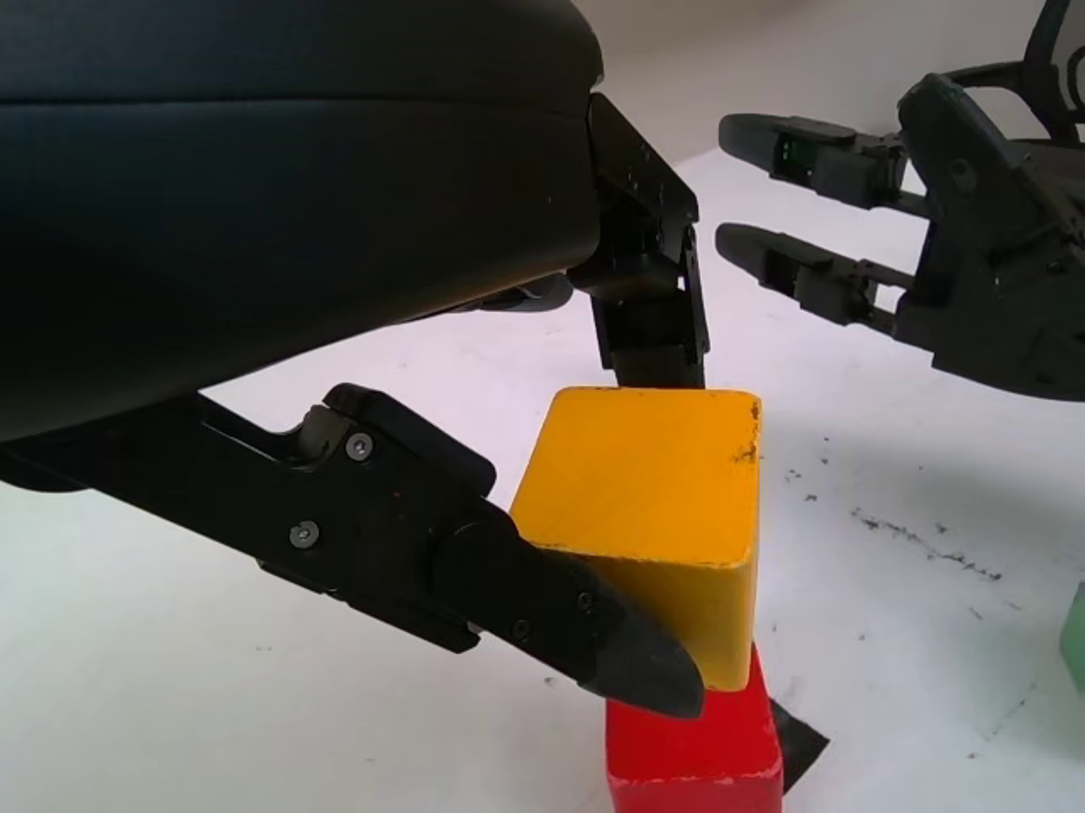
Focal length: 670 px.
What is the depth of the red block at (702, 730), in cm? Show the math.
Actual size ≈ 4.5 cm
Endpoints: (606, 730), (777, 730)
Size in pixels = 777 - 606 = 171 px
Distance = focal length × actual size / size in pixels = 670 × 4.5 / 171 = 17.6 cm
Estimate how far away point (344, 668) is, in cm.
24.5
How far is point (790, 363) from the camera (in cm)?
33.2
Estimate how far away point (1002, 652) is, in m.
0.224
